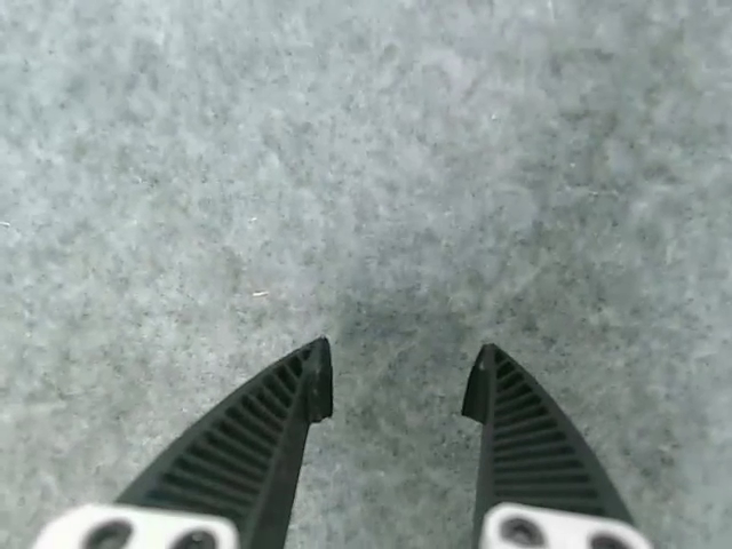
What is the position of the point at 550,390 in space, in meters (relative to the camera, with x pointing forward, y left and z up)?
(0.139, -0.047, -0.031)

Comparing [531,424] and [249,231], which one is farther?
[249,231]

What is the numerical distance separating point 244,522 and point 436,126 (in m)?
0.112

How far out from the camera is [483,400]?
0.111 meters

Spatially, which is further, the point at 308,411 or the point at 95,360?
the point at 95,360

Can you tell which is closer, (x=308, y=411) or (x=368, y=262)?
(x=308, y=411)

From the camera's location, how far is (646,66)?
0.147 metres

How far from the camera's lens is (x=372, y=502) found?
5.37 inches

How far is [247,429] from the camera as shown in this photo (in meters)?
0.096

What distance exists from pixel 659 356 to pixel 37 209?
17.8 centimetres

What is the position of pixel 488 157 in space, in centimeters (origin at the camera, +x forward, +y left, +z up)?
(14.6, -3.1, 3.3)

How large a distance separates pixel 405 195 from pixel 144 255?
7.6 cm

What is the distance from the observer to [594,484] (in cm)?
8.4

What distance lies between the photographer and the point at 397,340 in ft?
0.462

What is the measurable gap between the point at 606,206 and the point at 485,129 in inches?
1.57

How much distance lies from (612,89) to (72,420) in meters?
0.176

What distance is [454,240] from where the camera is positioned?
14.3cm

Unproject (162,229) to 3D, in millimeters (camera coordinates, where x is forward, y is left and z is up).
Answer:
(146, 61, 13)

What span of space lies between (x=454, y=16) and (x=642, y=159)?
67mm

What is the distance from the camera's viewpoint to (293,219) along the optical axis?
146 mm

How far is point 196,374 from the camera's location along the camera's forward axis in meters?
0.142
